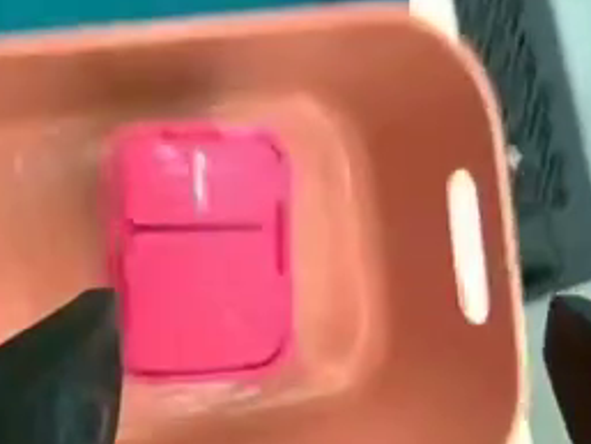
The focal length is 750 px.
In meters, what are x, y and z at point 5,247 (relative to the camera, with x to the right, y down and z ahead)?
(-0.099, 0.009, 0.250)

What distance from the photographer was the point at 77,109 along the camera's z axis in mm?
228

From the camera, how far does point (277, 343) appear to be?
0.194 metres

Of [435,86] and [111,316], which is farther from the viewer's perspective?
[435,86]

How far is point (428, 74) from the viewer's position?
21.5cm

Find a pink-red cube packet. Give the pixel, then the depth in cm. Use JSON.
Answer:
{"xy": [198, 245], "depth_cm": 18.5}

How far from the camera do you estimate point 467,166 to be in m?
0.231

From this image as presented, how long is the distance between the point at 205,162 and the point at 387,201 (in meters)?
0.109

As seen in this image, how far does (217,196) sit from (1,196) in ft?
0.337

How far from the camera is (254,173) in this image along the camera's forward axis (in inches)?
7.31

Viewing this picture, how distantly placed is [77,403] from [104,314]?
14 mm

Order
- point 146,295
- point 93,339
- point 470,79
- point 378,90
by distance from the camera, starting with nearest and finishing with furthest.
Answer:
point 93,339, point 146,295, point 470,79, point 378,90

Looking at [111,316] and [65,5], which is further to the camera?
[65,5]

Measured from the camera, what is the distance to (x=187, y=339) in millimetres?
187

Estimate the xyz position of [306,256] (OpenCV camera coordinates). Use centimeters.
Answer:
(0.4, 1.3, 27.9)

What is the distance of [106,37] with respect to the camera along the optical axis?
0.178 m

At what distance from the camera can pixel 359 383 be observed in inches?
11.21

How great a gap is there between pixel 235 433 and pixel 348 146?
0.370 feet
